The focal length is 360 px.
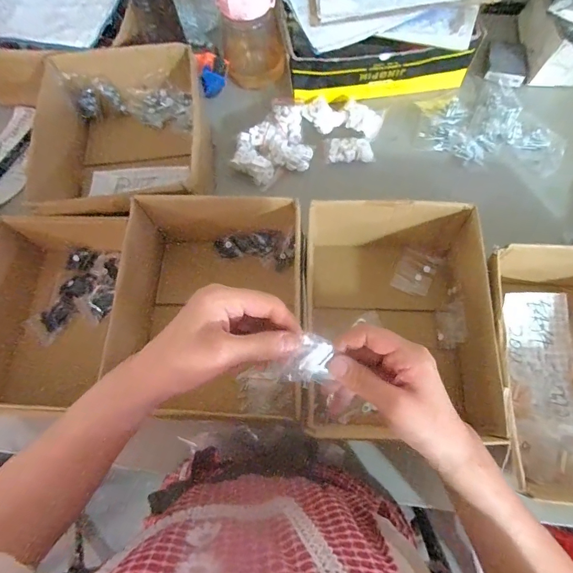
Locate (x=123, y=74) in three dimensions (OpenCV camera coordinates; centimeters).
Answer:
(-27.7, -36.2, 64.0)

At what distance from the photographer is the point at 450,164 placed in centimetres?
64.5

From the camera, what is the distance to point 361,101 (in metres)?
0.701

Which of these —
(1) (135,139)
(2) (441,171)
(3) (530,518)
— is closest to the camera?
(3) (530,518)

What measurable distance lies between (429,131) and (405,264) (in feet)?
0.940

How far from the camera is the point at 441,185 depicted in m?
0.627

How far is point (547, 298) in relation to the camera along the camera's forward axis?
530 millimetres

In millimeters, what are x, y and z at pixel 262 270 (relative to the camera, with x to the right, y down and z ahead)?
(-38, -26, 616)

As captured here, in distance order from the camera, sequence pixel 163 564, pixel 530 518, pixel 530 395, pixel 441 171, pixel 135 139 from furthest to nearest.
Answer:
pixel 135 139 > pixel 441 171 > pixel 530 395 > pixel 530 518 > pixel 163 564

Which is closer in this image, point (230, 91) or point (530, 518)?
point (530, 518)

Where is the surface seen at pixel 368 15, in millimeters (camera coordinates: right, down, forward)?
(145, -470, 632)

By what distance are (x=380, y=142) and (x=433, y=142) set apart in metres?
0.098

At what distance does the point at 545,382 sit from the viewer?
499 mm

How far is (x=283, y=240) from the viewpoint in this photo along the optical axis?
0.586m

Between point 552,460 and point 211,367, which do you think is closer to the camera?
point 211,367

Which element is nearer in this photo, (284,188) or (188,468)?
(188,468)

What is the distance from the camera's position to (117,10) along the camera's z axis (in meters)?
0.681

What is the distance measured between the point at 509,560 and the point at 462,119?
690 mm

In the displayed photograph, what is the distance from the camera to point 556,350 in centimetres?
51.6

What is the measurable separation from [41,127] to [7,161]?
0.612 ft

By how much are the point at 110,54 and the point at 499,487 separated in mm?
804

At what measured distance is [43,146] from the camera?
611 mm

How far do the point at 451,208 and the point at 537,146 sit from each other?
12.67 inches
